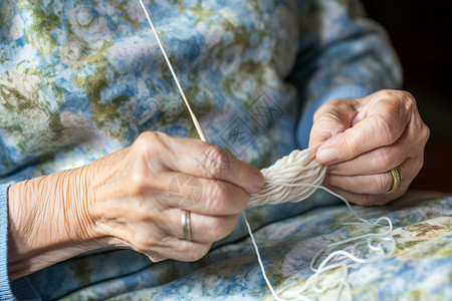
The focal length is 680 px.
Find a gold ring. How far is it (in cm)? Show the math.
Location: (186, 225)
Edge pixels: (185, 210), (189, 241)
Size in pixels = sqrt((189 - 185)**2 + (241 - 210)**2) = 31 px
Real size ~ 1.8 cm
Distance from the camera = focal length * real size / size in pixels = 680 * 1.8 / 31 = 39.5 cm
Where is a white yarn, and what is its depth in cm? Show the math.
Location: (290, 179)
Edge pixels: (248, 206), (316, 162)
Size in pixels = sqrt((316 - 248)**2 + (206 - 162)**2) = 81 px
Real size ~ 5.3 cm
Distance from the camera = focal length * real size / size in pixels = 680 * 5.3 / 81 = 44.5 cm
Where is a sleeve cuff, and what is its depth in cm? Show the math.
Location: (318, 103)
Edge pixels: (296, 133), (355, 85)
Size in pixels = sqrt((355 - 296)**2 + (133 - 85)**2) = 76 px
Real size ~ 6.3 cm
Distance from the camera = focal length * real size / size in pixels = 680 * 6.3 / 76 = 56.4 cm
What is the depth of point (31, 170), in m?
0.481
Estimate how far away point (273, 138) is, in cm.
54.0
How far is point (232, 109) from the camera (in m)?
0.523
